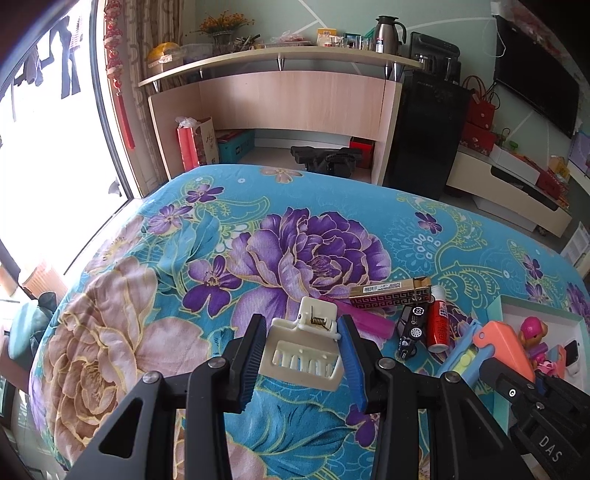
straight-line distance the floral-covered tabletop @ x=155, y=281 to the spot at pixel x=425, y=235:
354 mm
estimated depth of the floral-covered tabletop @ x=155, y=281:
219 mm
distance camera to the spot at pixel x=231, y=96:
1137 mm
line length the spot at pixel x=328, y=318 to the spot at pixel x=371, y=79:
1327 mm
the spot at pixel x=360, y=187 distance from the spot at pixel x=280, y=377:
334 mm
